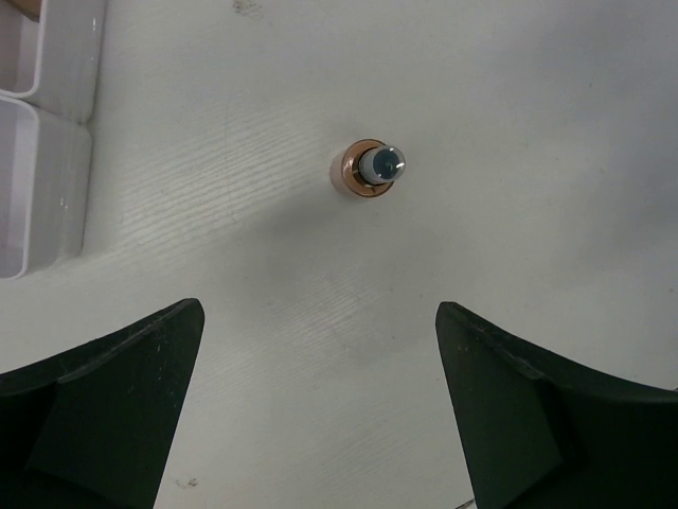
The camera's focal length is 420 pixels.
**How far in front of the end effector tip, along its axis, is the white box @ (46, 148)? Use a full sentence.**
The gripper's remaining advance to be level with the white box @ (46, 148) is 4.0 inches.

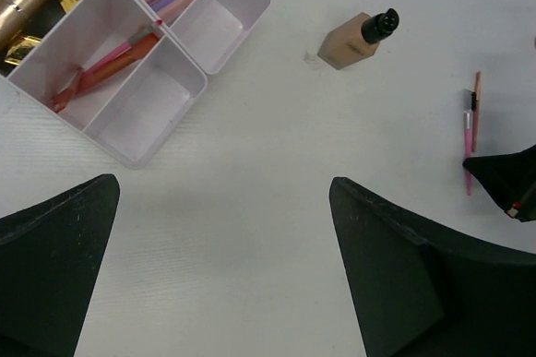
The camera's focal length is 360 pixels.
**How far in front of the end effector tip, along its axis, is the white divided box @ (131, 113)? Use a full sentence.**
The gripper's remaining advance to be level with the white divided box @ (131, 113) is 6.0 inches.

